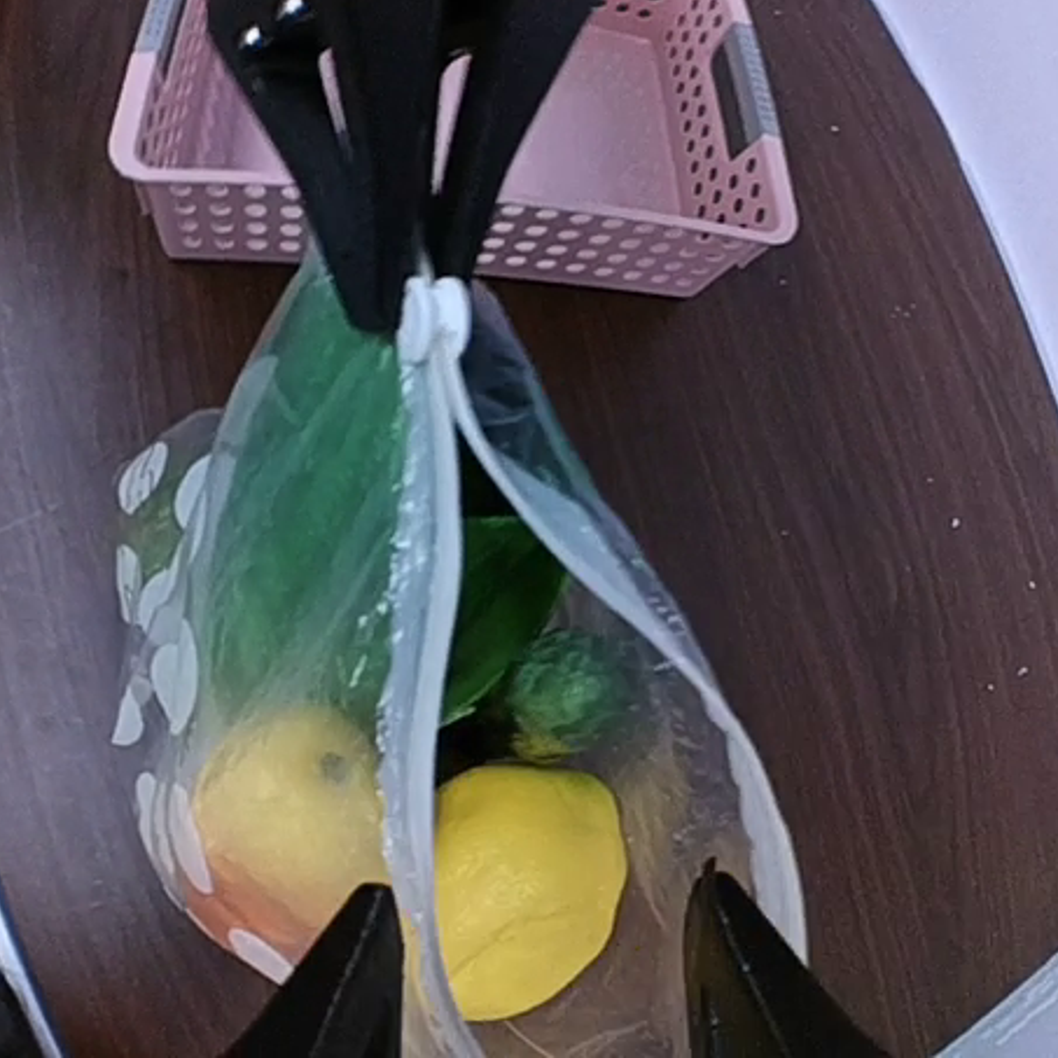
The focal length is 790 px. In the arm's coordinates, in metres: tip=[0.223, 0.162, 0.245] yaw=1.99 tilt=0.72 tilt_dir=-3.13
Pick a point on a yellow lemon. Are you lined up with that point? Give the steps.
Yellow lemon: at (531, 853)
Where the gripper would land if lowered straight down: (357, 756)
Error right in the picture ~ 0.026 m
Error up in the picture ~ -0.012 m
Picture right, in the arm's axes = (cos(yaw), sin(yaw)) = (cos(1.99), sin(1.99)) = (-0.407, 0.913)
Picture up, in the arm's axes = (-sin(yaw), cos(yaw)) = (-0.913, -0.407)
Move = error right * picture right + error up * picture up = 0.026 * (-0.407, 0.913) + (-0.012) * (-0.913, -0.407) = (0.000, 0.029) m
Goal = tip + move = (0.223, 0.162) + (0.000, 0.029) = (0.223, 0.191) m
Length of the move = sqrt(0.000**2 + 0.029**2) = 0.029 m
Lined up (within 0.02 m)? 0.029 >= 0.02, so no
